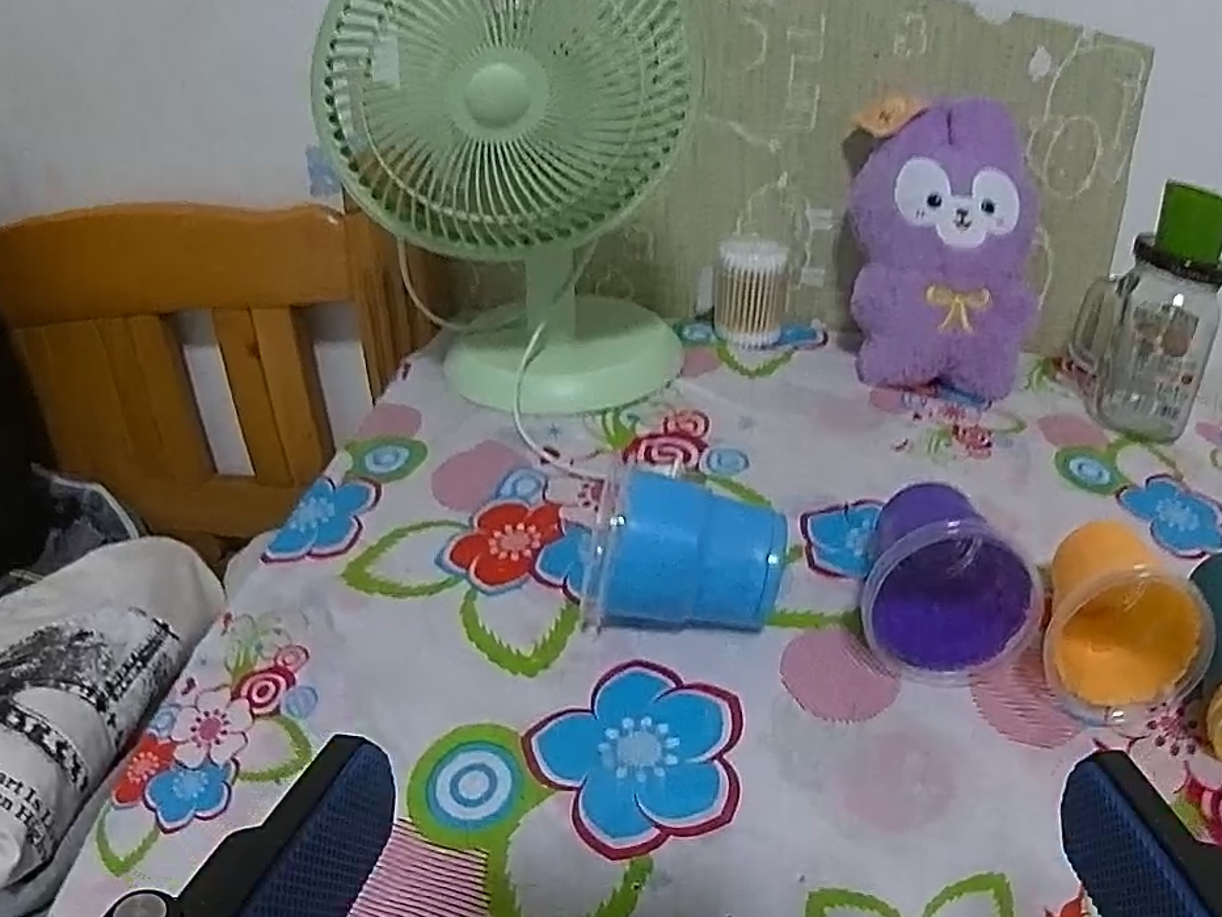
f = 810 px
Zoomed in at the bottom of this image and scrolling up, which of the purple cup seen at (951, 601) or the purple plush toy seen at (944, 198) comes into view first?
the purple cup
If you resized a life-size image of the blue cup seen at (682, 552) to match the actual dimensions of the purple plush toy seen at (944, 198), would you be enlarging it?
yes
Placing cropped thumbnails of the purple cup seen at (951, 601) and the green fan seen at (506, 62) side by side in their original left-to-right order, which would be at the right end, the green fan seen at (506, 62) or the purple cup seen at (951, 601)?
the purple cup
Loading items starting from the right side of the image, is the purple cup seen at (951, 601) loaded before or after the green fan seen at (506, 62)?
before
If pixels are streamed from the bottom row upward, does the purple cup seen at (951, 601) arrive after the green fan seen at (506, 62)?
no
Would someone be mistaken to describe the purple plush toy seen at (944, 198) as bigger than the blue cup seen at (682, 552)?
no
